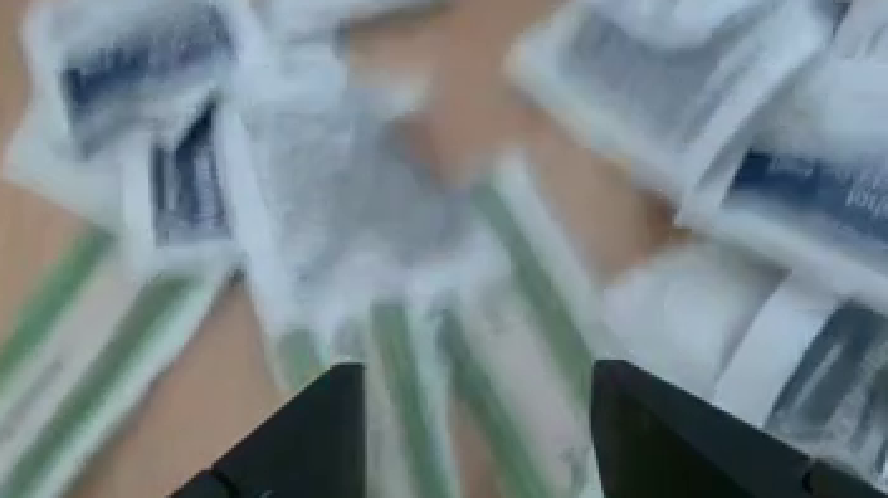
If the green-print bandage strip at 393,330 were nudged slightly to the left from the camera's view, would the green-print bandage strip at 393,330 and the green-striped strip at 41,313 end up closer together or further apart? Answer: closer together
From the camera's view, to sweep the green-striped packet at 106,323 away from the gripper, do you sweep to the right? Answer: no
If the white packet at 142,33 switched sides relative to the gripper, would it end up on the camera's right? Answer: yes
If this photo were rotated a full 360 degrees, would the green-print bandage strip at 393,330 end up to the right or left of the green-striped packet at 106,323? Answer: right
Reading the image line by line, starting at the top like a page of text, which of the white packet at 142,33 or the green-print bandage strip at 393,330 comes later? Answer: the green-print bandage strip
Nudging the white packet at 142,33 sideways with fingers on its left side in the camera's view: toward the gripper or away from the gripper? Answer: toward the gripper
